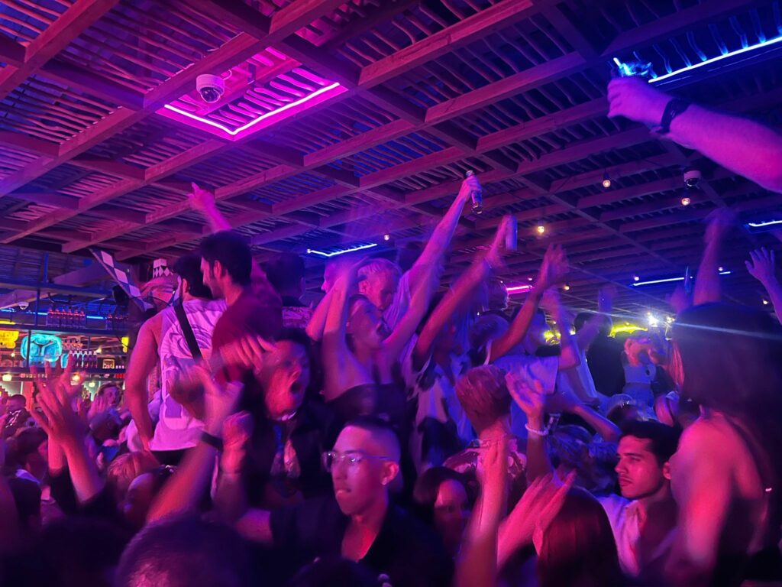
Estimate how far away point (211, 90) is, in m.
3.902
